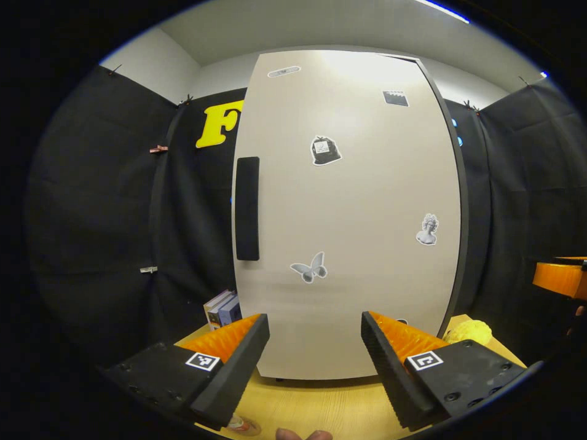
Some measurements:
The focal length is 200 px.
How far is the black vertical handle seen at (246,208) from where the picture was taken?
Options: 0.500 meters | 0.298 meters
0.298 meters

Need depth of the spot at (374,200) from the camera.
Options: 0.077 meters | 0.278 meters | 0.146 meters
0.278 meters

Estimate how far the black vertical handle seen at (246,208) lies from the spot at (323,75) in the physical scene.
Options: 0.338 meters | 0.204 meters
0.338 meters

In this picture, how far from the camera is the spot at (240,230)?
Options: 0.154 meters | 0.301 meters
0.301 meters

Is the spot at (404,282) or the spot at (168,233) the nearer one?
Options: the spot at (168,233) | the spot at (404,282)
the spot at (404,282)

Is the spot at (323,75) or the spot at (201,293) the nearer one?
Options: the spot at (323,75) | the spot at (201,293)
the spot at (323,75)

From the camera, how far is the spot at (272,191)?
Options: 0.051 meters | 0.094 meters | 0.312 meters | 0.171 meters
0.312 meters

